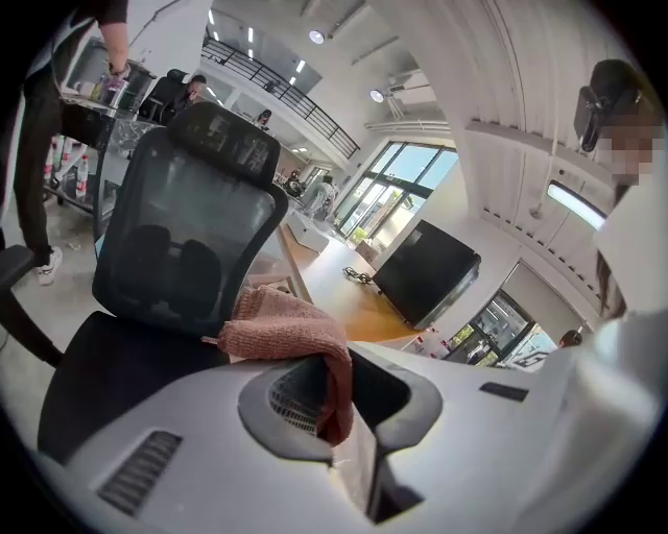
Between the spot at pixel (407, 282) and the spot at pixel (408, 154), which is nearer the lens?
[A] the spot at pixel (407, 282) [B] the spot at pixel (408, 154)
A

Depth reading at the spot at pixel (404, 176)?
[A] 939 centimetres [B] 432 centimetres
B

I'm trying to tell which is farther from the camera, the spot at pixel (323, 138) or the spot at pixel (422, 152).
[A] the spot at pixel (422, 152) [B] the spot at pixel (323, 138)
B

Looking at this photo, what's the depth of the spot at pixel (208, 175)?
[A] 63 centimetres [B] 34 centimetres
B

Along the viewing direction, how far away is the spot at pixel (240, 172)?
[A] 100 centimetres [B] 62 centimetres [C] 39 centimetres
C

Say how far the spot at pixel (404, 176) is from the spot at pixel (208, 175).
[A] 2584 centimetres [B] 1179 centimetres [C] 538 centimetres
C

